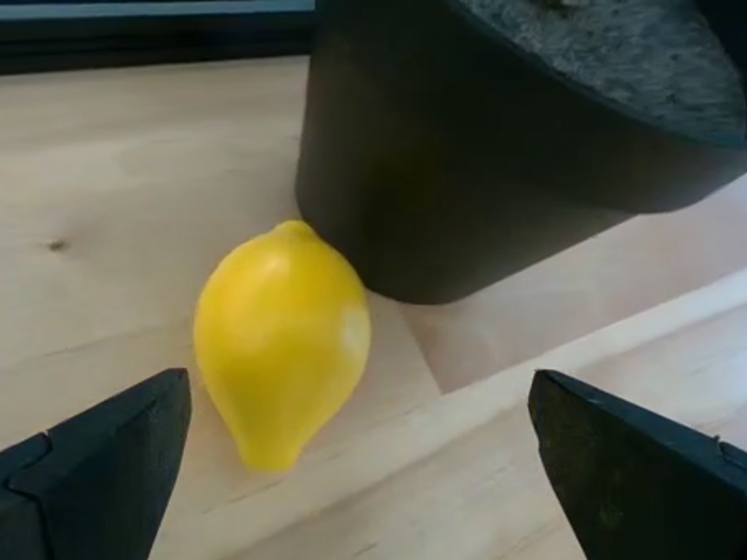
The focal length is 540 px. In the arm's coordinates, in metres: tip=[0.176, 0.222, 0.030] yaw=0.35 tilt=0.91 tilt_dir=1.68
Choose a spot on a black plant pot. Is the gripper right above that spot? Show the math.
Black plant pot: at (474, 163)
Spot straight below the gripper: (316, 437)
Offset right in the picture ≈ 0.016 m
Offset up in the picture ≈ 0.042 m
Picture right, in the arm's axes = (cos(yaw), sin(yaw)) = (cos(0.35), sin(0.35)) = (0.939, 0.343)
Picture up, in the arm's axes = (-sin(yaw), cos(yaw)) = (-0.343, 0.939)
Move = offset right * picture right + offset up * picture up = 0.016 * (0.939, 0.343) + 0.042 * (-0.343, 0.939) = (0.001, 0.045) m
New position = tip + move = (0.176, 0.222) + (0.001, 0.045) = (0.177, 0.267) m
Distance to move = sqrt(0.001^2 + 0.045^2) = 0.045 m
Lined up (within 0.02 m)? 0.045 >= 0.02, so no
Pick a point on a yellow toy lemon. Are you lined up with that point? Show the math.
Yellow toy lemon: at (282, 312)
Spot straight below the gripper: (316, 437)
Offset right in the picture ≈ -0.014 m
Offset up in the picture ≈ 0.024 m
Picture right, in the arm's axes = (cos(yaw), sin(yaw)) = (cos(0.35), sin(0.35)) = (0.939, 0.343)
Picture up, in the arm's axes = (-sin(yaw), cos(yaw)) = (-0.343, 0.939)
Move = offset right * picture right + offset up * picture up = -0.014 * (0.939, 0.343) + 0.024 * (-0.343, 0.939) = (-0.021, 0.018) m
New position = tip + move = (0.176, 0.222) + (-0.021, 0.018) = (0.155, 0.240) m
Distance to move = sqrt((-0.021)^2 + 0.018^2) = 0.028 m
Lined up (within 0.02 m)? 0.028 >= 0.02, so no
